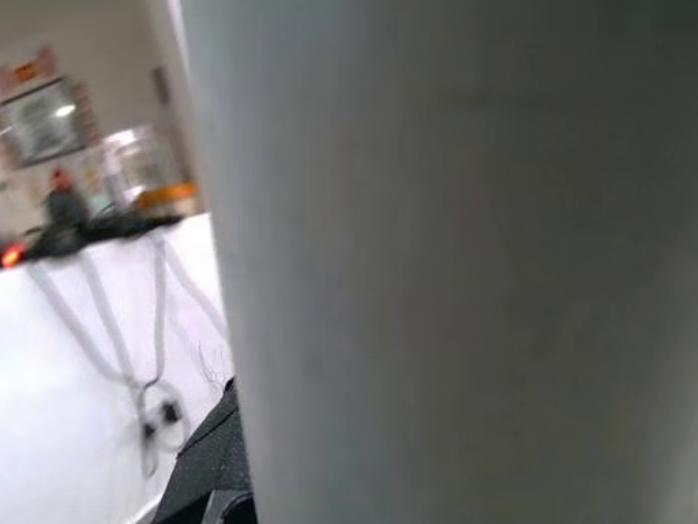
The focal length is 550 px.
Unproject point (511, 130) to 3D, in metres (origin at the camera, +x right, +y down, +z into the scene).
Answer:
(0.012, -0.010, 0.041)

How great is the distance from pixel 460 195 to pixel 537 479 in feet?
0.097

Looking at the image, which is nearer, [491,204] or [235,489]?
[491,204]

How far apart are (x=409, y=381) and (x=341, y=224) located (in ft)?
0.051

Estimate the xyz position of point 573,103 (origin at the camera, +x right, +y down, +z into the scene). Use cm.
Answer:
(1.7, -1.2, 4.1)

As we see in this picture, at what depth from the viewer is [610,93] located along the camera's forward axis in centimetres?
4.0

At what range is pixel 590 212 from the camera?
0.140 feet

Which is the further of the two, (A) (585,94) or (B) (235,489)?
(B) (235,489)

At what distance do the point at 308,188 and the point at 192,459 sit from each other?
0.155ft

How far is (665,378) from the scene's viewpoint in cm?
4.9

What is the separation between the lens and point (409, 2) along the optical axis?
0.135 ft

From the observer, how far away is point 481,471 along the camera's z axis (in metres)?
0.053

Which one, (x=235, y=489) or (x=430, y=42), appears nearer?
(x=430, y=42)

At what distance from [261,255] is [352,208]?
0.011m

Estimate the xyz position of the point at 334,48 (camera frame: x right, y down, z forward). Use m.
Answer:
(-0.001, -0.017, 0.044)

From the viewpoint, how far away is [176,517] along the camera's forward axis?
2.71 inches

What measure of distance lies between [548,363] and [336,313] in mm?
19

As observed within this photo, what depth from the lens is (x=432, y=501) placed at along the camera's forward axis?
5.5 cm

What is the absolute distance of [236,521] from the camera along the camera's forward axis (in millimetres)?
67

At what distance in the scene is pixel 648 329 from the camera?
4.7cm
